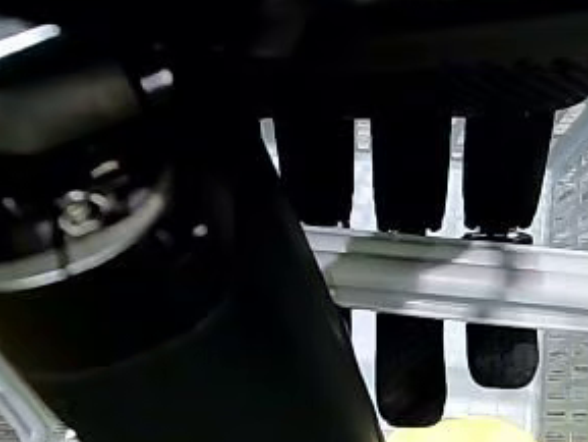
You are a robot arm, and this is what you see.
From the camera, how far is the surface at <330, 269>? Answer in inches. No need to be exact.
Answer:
about 4in
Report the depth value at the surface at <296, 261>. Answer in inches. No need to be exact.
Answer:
about 3in
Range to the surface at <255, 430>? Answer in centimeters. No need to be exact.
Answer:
about 8cm
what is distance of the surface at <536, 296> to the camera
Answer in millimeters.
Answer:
about 102mm
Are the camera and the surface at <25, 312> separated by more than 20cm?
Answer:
no
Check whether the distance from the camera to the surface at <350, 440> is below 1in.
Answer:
no
